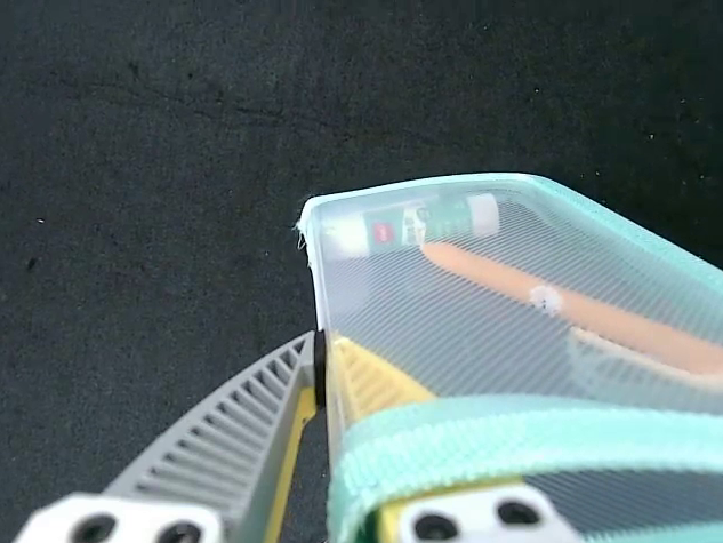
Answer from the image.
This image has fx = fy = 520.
1. Tell me the distance from the viewpoint to pixel x=272, y=252. (Unit: inches) Leave out the unit.
10.5
2. What depth does the camera see pixel x=256, y=76 at in inches? Leave out the unit.
10.4
3. How far from the camera would you say pixel x=402, y=31 is in inches? Leave out the unit.
10.3
4. What's the camera depth reading for pixel x=304, y=463 in inches? Leave out the unit.
10.3
5. What depth would a depth sensor at the camera report for pixel x=466, y=127 in inches? Leave out the unit.
10.3
6. What's the distance from my viewpoint to pixel x=37, y=41 in inches? Leave out the unit.
10.4
